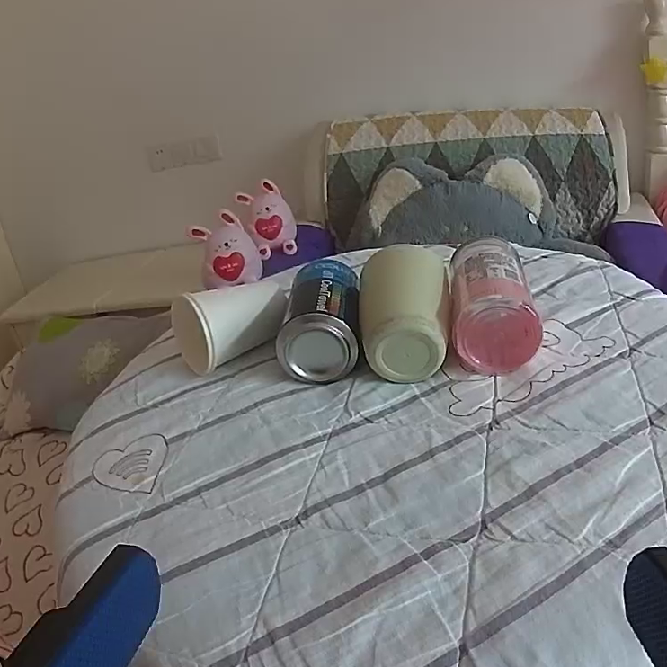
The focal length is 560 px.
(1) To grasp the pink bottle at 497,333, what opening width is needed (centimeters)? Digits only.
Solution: 6.0
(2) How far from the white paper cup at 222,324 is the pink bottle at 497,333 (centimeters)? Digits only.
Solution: 22.3
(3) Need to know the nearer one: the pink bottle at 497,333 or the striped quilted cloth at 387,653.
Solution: striped quilted cloth
